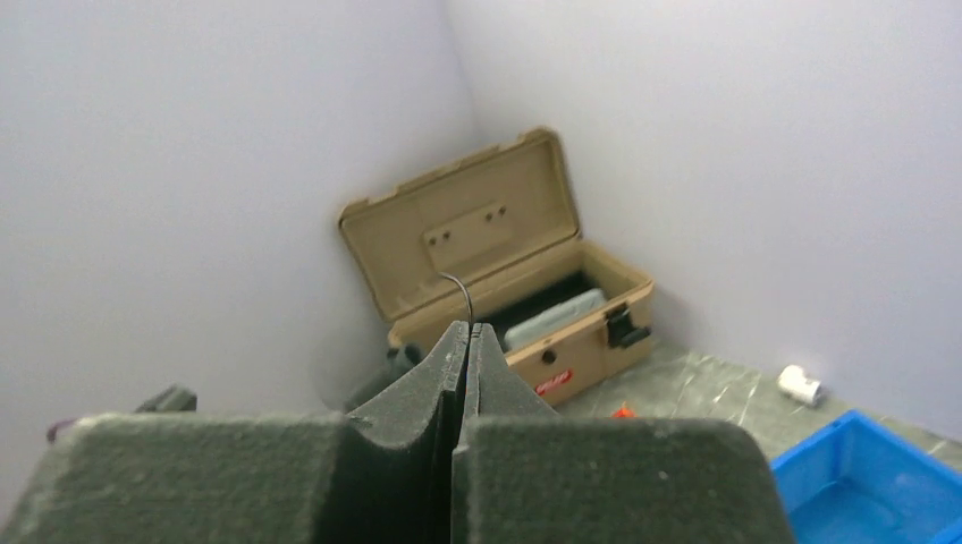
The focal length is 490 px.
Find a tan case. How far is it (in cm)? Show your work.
Pixel: (475, 221)
Edges: (456, 161), (560, 402)
Size in pixels = √((560 - 456)² + (402 - 161)²) = 262 px
True size ≈ 47.1 cm
Depth = focal length · true size / size in pixels = 490 · 47.1 / 262 = 88.1 cm
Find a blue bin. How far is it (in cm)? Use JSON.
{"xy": [867, 492], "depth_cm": 62.6}
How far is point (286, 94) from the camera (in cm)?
78.4
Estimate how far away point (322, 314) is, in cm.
90.5
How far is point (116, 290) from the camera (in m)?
0.694
